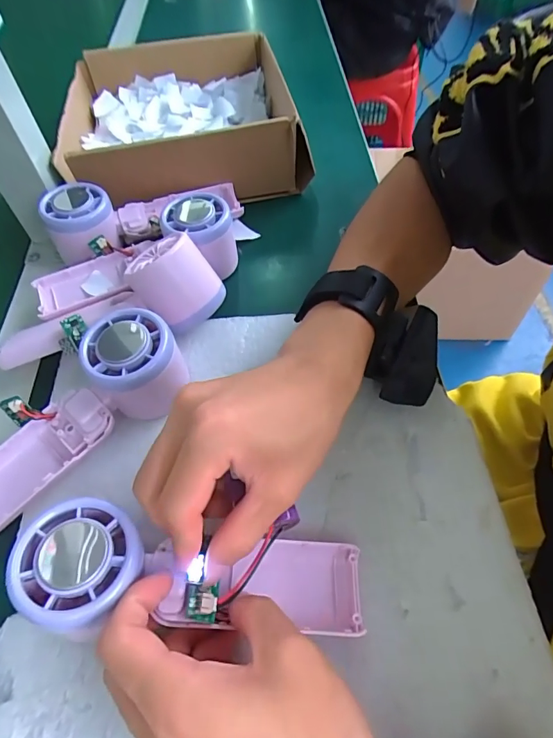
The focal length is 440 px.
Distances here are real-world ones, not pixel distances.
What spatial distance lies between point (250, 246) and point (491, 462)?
28.9 centimetres

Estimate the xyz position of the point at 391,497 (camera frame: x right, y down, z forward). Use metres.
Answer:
(0.069, 0.077, 0.260)

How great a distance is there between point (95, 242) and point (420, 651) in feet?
1.162

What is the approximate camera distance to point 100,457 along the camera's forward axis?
279mm

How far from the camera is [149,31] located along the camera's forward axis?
2.816ft

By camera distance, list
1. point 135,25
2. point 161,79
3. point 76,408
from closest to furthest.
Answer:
point 76,408 → point 161,79 → point 135,25

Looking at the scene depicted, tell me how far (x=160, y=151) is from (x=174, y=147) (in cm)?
1.2

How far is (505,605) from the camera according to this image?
0.738 feet

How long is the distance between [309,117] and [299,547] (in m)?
0.514

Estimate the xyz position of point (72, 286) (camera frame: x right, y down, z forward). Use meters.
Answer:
(-0.166, -0.067, 0.357)

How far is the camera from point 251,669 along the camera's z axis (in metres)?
0.169

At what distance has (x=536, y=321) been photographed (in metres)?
1.234

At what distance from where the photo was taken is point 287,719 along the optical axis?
15.1cm

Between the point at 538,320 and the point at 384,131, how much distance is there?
0.913m

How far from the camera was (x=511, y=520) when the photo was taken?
0.352m

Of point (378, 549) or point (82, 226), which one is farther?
point (82, 226)

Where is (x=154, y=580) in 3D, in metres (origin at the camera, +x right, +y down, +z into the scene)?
(-0.056, 0.097, 0.201)

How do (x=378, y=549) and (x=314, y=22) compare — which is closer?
(x=378, y=549)

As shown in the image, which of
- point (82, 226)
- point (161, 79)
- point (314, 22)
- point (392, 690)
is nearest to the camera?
point (392, 690)

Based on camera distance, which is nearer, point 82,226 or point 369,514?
point 369,514

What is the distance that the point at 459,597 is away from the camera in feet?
0.751

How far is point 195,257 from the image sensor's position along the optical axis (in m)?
0.311

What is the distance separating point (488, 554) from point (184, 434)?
0.177 meters
